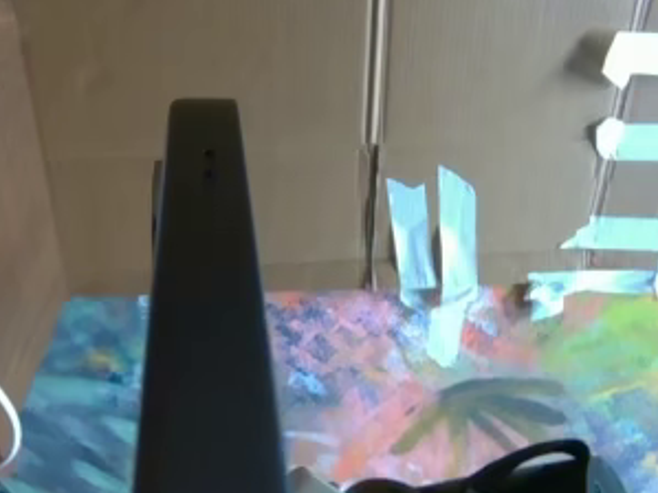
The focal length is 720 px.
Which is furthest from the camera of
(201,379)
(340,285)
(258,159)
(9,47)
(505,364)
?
(505,364)

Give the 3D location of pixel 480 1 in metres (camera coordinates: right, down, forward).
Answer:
(0.176, -0.292, 0.905)

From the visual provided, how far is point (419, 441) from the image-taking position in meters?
1.25

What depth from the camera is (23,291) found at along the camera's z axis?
2.682 feet

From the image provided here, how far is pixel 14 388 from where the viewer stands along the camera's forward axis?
2.534ft

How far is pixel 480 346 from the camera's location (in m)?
1.16

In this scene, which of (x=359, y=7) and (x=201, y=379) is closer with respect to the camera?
(x=201, y=379)

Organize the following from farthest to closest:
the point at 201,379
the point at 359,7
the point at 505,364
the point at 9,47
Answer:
the point at 505,364 > the point at 359,7 > the point at 9,47 > the point at 201,379

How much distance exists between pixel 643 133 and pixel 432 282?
1.098 ft

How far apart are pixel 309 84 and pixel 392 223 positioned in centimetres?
23.4

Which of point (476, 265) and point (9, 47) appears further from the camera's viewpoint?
point (476, 265)

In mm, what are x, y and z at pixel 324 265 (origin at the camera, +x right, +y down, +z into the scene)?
(-11, 28, 1061)

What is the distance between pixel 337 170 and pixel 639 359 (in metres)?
0.59

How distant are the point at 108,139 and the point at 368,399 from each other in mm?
592

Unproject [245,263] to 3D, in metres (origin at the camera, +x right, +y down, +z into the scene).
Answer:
(-0.012, 0.002, 0.099)

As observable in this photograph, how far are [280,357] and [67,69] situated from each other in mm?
542

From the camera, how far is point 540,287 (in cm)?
111.4

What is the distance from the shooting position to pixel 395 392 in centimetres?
119.1

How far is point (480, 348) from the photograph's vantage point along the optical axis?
3.815ft

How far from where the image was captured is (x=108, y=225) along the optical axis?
3.264 ft

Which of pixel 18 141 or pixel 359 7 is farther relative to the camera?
pixel 359 7

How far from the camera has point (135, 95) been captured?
2.980 feet

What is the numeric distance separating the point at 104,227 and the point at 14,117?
8.83 inches
